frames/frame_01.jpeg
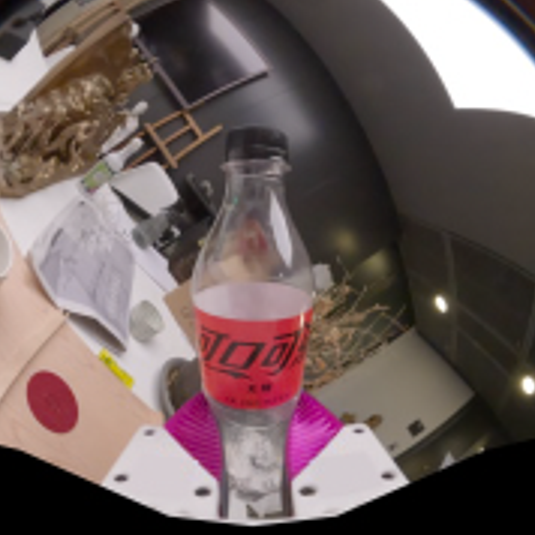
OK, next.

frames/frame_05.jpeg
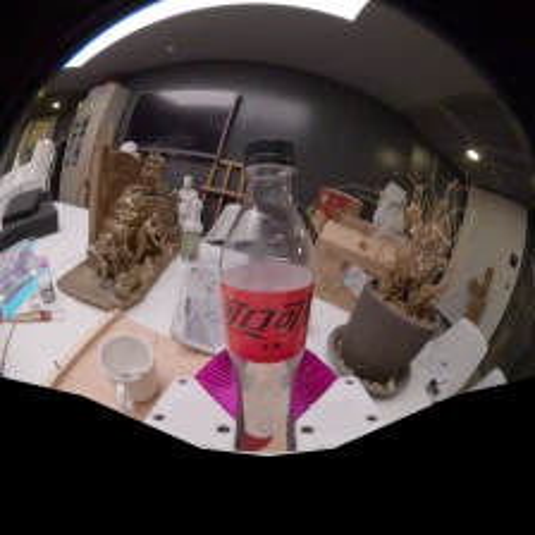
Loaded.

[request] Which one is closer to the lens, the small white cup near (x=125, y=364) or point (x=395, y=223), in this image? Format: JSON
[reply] {"answer": "small white cup near (x=125, y=364)"}
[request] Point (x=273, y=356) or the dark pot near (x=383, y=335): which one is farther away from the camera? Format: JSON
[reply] {"answer": "dark pot near (x=383, y=335)"}
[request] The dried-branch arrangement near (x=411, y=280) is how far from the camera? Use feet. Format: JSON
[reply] {"answer_ft": 1.2}
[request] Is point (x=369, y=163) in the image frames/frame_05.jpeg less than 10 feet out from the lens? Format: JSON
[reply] {"answer": true}
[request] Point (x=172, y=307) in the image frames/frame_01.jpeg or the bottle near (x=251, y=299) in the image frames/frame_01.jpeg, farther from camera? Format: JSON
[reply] {"answer": "point (x=172, y=307) in the image frames/frame_01.jpeg"}
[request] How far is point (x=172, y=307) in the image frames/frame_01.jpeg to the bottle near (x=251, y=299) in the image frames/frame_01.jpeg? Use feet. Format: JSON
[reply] {"answer_ft": 2.5}
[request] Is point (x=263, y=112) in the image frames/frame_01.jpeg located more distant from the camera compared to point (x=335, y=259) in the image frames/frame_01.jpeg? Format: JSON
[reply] {"answer": false}
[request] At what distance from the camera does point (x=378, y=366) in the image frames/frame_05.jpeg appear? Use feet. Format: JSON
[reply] {"answer_ft": 1.2}
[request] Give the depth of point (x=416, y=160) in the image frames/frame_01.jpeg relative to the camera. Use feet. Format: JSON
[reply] {"answer_ft": 6.2}
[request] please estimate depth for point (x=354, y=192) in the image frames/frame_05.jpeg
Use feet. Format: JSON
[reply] {"answer_ft": 7.2}
